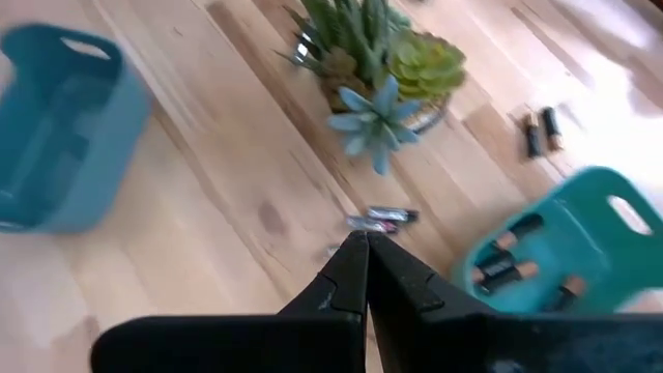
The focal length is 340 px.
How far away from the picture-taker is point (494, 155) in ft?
1.047

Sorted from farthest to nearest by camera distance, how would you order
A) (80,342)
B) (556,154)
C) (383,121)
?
(556,154) > (80,342) > (383,121)

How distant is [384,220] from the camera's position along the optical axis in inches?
11.62

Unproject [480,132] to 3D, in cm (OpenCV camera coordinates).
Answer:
(13.9, -5.4, 32.4)

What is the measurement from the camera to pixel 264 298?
0.277 meters

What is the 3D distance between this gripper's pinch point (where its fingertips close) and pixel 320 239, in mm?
185

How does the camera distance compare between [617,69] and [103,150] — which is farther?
[617,69]

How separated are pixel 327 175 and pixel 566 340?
0.274 meters

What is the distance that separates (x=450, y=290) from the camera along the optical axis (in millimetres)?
67

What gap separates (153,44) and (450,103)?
0.981ft

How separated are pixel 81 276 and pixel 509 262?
1.157 ft

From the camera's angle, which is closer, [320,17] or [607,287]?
[320,17]

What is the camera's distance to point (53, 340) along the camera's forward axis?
0.851 ft

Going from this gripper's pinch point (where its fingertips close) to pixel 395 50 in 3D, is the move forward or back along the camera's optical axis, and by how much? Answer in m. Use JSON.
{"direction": "forward", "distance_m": 0.137}

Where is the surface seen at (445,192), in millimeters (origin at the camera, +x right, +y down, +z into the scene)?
(100, 4, 308)

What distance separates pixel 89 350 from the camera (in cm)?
25.9

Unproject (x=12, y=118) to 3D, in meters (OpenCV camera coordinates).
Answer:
(-0.264, -0.057, 0.272)

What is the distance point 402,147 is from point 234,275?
0.613 feet

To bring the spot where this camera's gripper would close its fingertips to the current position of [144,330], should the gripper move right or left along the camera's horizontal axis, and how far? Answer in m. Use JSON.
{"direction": "left", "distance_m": 0.030}

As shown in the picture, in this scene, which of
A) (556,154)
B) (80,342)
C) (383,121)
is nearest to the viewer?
(383,121)

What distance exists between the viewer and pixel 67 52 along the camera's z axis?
0.926 feet

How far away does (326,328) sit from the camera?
0.034m

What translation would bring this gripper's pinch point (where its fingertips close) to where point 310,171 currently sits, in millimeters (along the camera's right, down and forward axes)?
(-34, -33, 196)

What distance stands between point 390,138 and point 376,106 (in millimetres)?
24

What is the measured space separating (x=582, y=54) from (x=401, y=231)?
10.91 inches

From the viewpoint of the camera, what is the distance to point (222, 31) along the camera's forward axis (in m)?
0.337

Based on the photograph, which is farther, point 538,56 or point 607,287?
point 538,56
